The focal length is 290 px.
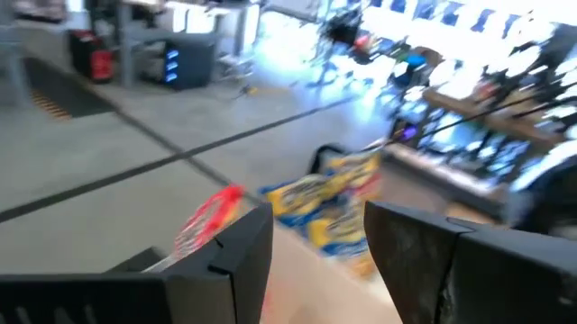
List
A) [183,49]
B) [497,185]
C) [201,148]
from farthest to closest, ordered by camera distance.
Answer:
[183,49]
[201,148]
[497,185]

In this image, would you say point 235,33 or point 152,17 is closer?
point 152,17

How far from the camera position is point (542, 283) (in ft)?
0.127

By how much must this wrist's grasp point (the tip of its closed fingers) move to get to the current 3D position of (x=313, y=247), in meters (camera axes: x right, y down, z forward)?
(0.015, 0.075, 0.225)

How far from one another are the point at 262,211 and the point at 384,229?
0.038m

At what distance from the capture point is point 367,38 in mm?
3721

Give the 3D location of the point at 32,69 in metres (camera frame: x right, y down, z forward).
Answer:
(-2.412, -0.890, 2.692)

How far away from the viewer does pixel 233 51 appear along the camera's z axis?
3997 mm

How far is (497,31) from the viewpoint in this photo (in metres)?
2.945

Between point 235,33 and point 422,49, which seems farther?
point 235,33

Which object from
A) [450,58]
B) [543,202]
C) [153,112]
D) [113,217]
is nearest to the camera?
[543,202]

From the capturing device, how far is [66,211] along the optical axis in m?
1.372

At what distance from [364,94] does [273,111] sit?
156.8 cm

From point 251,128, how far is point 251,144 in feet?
1.092

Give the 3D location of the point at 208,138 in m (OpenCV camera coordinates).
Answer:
(-0.657, -0.213, 2.316)

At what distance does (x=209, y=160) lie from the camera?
2031 millimetres

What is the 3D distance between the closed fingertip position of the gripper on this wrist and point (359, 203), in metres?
0.299

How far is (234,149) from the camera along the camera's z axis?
2242mm

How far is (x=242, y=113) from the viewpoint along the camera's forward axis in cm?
289.8

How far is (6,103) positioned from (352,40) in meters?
3.557

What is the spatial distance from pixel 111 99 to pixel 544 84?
10.737 ft

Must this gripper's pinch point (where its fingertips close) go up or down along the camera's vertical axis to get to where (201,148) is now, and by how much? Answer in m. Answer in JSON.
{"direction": "up", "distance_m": 0.144}

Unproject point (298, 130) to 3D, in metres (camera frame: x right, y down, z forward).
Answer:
(0.071, -0.330, 2.834)

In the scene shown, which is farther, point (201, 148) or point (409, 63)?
point (409, 63)

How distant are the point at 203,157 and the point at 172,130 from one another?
1.537 feet

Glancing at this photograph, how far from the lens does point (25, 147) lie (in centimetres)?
172.8

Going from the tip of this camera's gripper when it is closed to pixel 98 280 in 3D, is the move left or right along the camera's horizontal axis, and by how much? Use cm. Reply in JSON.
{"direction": "left", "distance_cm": 3.3}
